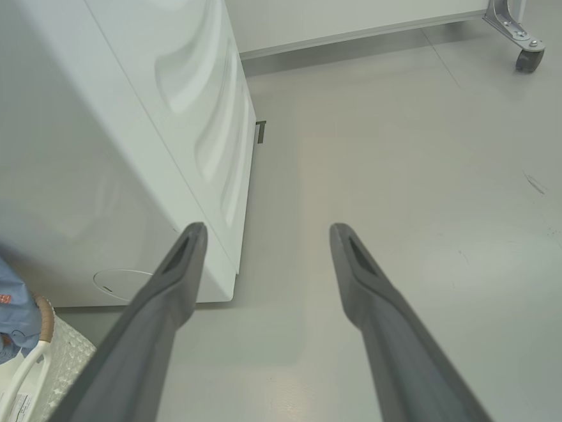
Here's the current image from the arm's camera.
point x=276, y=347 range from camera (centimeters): 38
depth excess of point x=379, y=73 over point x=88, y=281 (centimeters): 46
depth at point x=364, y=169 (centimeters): 59
